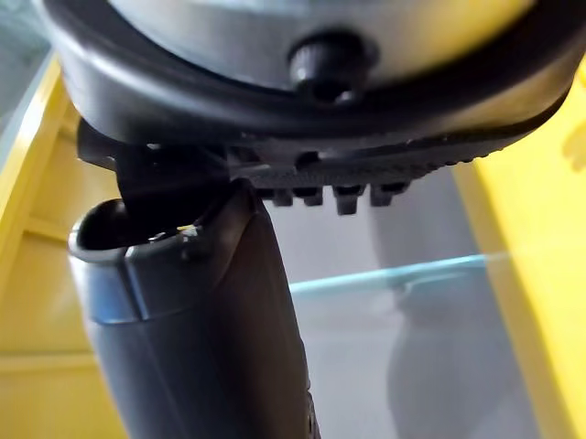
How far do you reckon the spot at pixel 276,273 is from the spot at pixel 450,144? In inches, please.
2.2 in
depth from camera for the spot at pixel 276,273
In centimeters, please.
8.1 cm
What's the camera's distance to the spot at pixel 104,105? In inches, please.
2.4 in
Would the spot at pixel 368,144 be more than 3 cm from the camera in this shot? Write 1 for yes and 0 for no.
1
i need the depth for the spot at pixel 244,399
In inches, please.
2.6 in
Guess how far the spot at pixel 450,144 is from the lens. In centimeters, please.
6.8 cm
